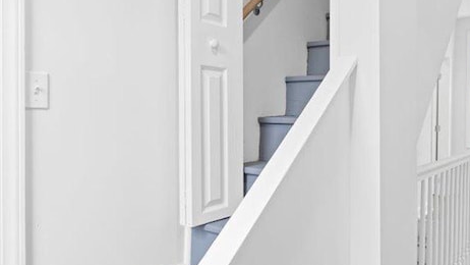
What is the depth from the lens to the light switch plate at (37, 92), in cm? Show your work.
Edge pixels: (37, 71), (37, 109)
Real span across the view ≈ 13.5 cm
Span in the image = 109 − 71 = 38 px
Focal length ≈ 420 px
Depth = focal length × real span / span in the image = 420 × 13.5 / 38 = 149.2 cm
